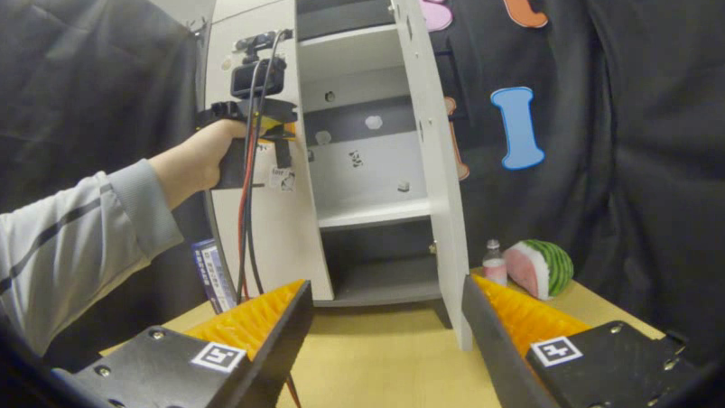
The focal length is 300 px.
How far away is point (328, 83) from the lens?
2.518ft

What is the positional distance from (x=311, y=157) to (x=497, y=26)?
2.690 feet

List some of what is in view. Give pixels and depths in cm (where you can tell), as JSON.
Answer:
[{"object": "watermelon-slice toy", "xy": [541, 266], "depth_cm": 60.4}, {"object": "grey sleeve", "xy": [67, 246]}, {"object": "small bottle", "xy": [493, 263], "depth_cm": 67.4}, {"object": "light wooden counter", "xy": [383, 382], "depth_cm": 44.3}]

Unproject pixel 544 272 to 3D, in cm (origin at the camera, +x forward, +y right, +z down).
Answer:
(59.5, 44.1, 21.0)

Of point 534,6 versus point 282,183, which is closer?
point 282,183

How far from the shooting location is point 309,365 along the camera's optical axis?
0.53m

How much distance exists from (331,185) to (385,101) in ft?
1.03

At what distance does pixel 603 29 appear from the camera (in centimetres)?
59.2

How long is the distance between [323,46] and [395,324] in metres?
0.75

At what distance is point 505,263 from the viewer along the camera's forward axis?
2.221 ft

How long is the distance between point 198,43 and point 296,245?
1124 mm

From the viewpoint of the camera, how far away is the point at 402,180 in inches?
31.52

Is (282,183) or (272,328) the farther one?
(282,183)

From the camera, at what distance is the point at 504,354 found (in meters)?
0.09

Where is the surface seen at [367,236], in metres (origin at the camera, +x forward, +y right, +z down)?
(0.898, 0.016, 0.118)

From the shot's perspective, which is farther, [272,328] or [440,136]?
[440,136]

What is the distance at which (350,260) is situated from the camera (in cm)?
91.2

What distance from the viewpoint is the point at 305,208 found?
0.55 m
